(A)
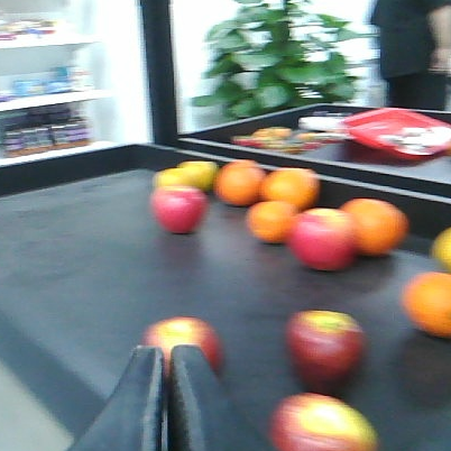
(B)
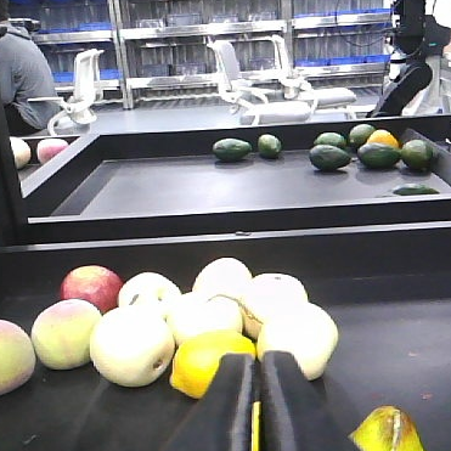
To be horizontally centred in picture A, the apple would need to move left.
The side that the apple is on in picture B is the left.
